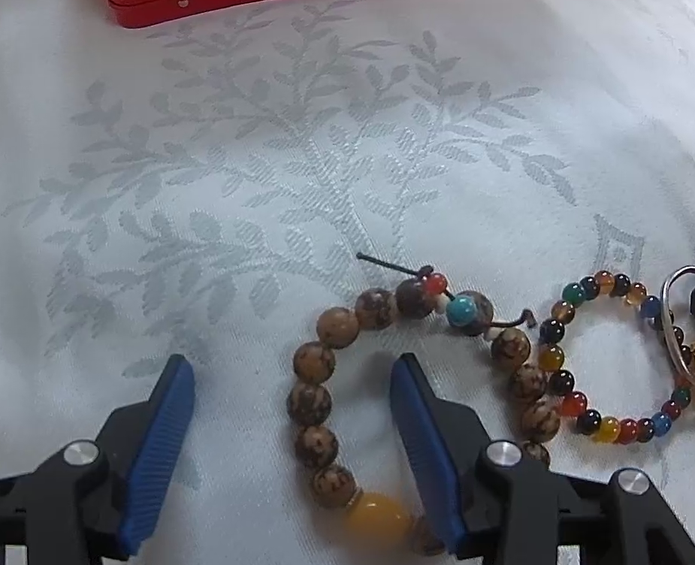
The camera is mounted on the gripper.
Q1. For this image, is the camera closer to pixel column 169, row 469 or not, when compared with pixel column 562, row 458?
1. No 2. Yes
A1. 2. Yes

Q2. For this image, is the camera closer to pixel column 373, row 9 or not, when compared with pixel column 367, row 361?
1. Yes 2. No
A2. 2. No

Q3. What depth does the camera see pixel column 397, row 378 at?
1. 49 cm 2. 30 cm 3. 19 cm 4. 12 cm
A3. 4. 12 cm

